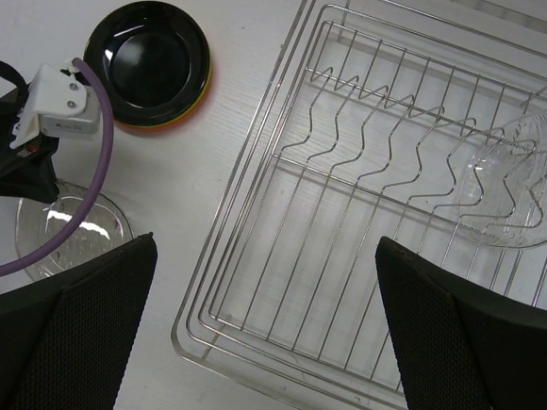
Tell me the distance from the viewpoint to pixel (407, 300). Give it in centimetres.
11.2
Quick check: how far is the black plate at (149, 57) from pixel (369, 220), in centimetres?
32.7
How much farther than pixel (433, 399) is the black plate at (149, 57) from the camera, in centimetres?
35.1
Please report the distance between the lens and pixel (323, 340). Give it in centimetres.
42.4
